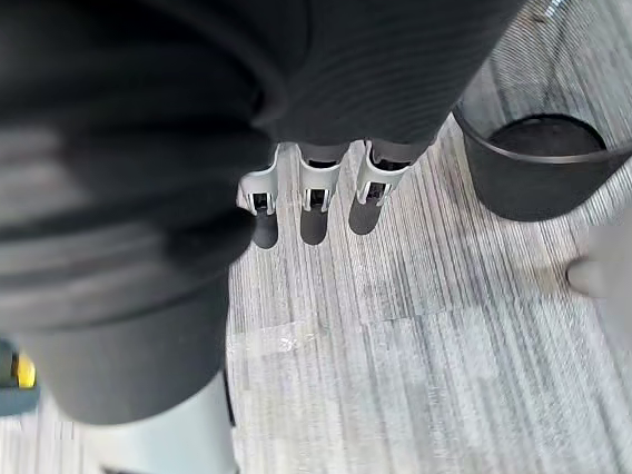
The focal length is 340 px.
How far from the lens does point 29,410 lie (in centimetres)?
98.2

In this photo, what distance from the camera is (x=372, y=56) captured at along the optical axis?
0.07 meters

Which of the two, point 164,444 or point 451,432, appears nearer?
point 164,444

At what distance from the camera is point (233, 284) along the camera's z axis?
0.77 m

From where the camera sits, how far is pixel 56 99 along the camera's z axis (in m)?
0.04

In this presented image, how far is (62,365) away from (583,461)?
0.62 m

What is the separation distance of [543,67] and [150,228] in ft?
2.33

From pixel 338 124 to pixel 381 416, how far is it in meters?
0.59

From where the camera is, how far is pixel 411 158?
12.1 centimetres

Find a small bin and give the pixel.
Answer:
(537, 171)

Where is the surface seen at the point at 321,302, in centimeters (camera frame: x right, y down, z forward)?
(0.9, 12.9, 66.2)

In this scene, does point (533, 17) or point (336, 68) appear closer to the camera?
point (336, 68)

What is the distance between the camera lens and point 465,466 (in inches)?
19.58

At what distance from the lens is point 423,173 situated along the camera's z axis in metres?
0.63

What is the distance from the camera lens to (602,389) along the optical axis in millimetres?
453

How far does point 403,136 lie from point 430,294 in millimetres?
529

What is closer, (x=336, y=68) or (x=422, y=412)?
(x=336, y=68)

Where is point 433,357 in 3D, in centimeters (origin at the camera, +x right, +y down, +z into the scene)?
(19.0, 19.7, 55.3)
